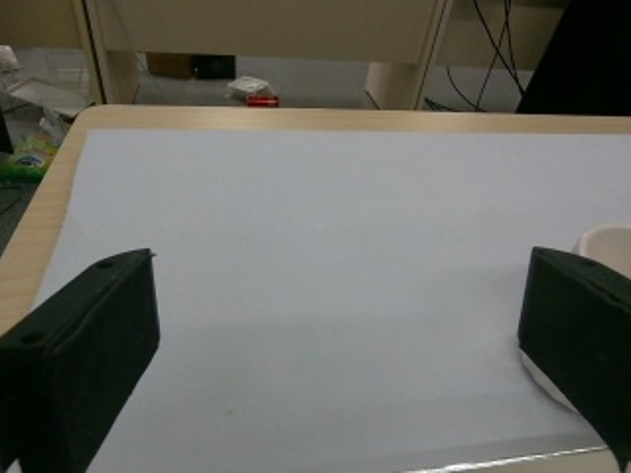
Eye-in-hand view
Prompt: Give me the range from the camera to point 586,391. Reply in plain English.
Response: Looking through the camera, point 586,391 is about 81mm away.

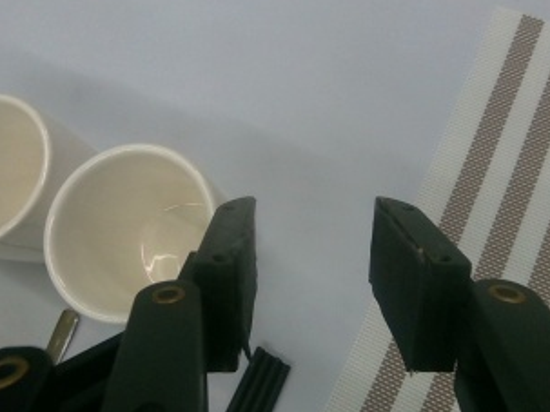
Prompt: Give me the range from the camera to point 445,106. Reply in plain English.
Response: Looking through the camera, point 445,106 is about 201mm away.

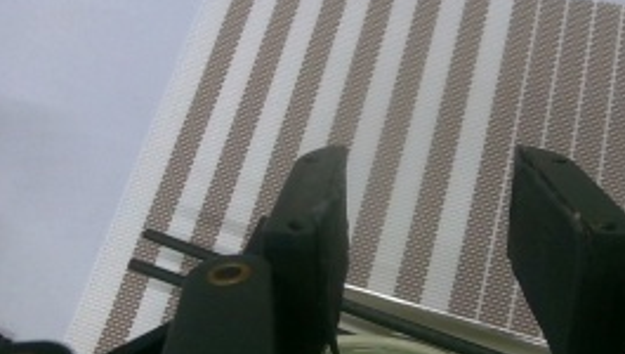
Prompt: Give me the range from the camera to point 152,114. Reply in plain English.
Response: Looking through the camera, point 152,114 is about 251mm away.

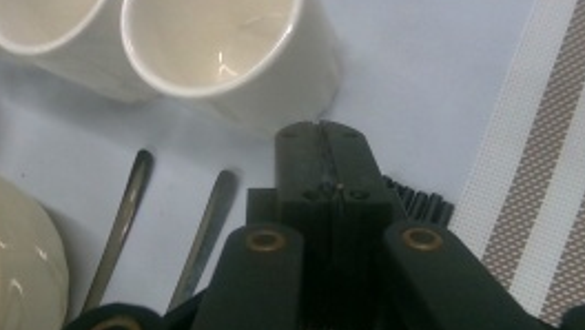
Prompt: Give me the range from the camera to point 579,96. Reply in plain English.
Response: Looking through the camera, point 579,96 is about 175mm away.

